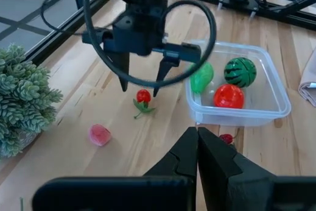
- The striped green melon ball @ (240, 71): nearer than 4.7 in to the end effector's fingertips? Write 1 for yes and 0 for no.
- 0
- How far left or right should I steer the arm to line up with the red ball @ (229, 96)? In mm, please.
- 69 mm right, approximately.
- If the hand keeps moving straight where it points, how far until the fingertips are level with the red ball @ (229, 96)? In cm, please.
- 22.7 cm forward.
